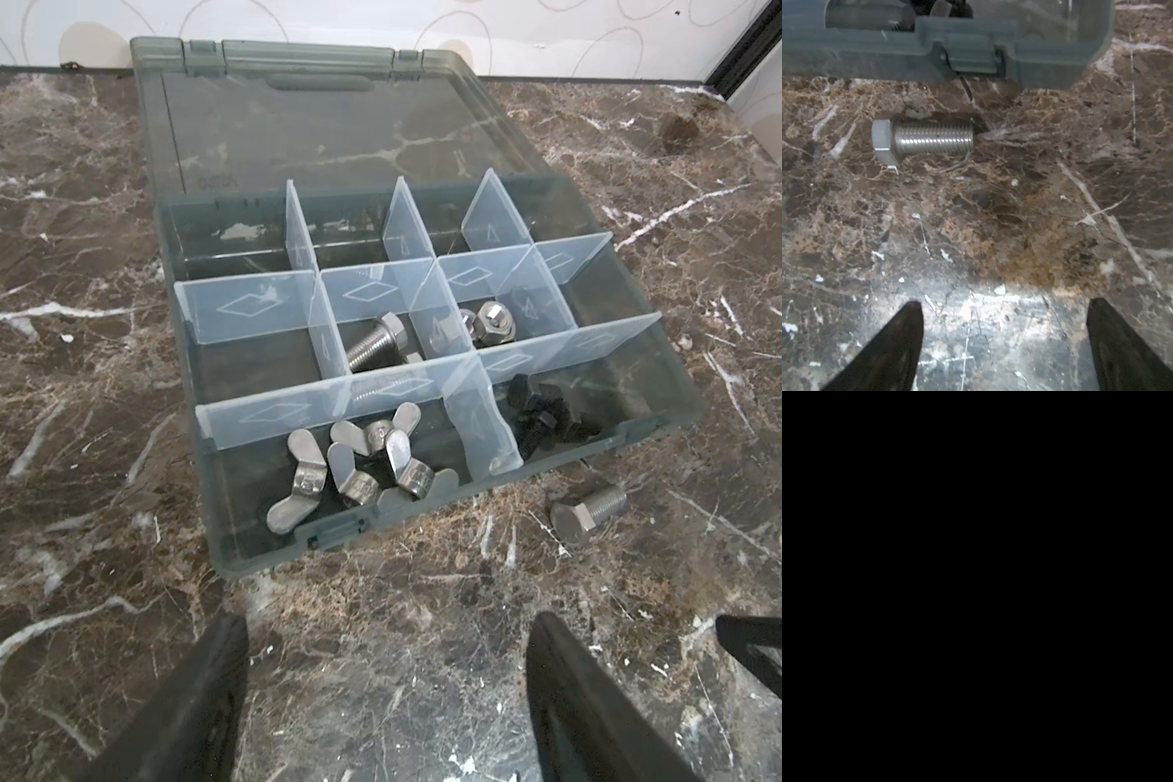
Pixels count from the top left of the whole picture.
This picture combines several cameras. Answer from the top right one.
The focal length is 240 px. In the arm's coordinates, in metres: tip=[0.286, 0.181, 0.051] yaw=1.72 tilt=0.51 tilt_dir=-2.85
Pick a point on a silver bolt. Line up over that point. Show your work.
Silver bolt: pixel (924, 141)
Where the gripper would land: (1012, 274)
Offset right in the picture ≈ -0.045 m
Offset up in the picture ≈ 0.068 m
Picture right, in the arm's axes = (cos(yaw), sin(yaw)) = (cos(1.72), sin(1.72)) = (-0.149, 0.989)
Picture up, in the arm's axes = (-sin(yaw), cos(yaw)) = (-0.989, -0.149)
Move = offset right * picture right + offset up * picture up = -0.045 * (-0.149, 0.989) + 0.068 * (-0.989, -0.149) = (-0.061, -0.055) m
New position = tip + move = (0.286, 0.181) + (-0.061, -0.055) = (0.225, 0.126) m
Distance to move = sqrt((-0.061)^2 + (-0.055)^2) = 0.082 m
Lined up already (within 0.02 m)? 0.082 >= 0.02, so no
